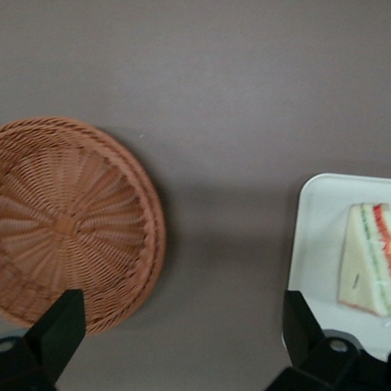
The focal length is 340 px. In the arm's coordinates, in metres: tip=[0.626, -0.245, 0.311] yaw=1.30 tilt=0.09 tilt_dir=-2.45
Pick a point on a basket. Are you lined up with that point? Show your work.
Basket: pixel (53, 221)
Where the gripper would land: (218, 198)
Gap right in the picture ≈ -0.231 m
Gap up in the picture ≈ -0.031 m
Picture right, in the arm's axes = (cos(yaw), sin(yaw)) = (cos(1.30), sin(1.30)) = (0.267, 0.964)
Picture up, in the arm's axes = (-sin(yaw), cos(yaw)) = (-0.964, 0.267)
Move = gap right · picture right + gap up · picture up = -0.231 · (0.267, 0.964) + (-0.031) · (-0.964, 0.267) = (-0.032, -0.231) m
Target = tip + move = (0.626, -0.245) + (-0.032, -0.231) = (0.594, -0.476) m
Distance to move = √((-0.032)² + (-0.231)²) = 0.233 m
Lined up (within 0.02 m)? 0.233 ≥ 0.02, so no
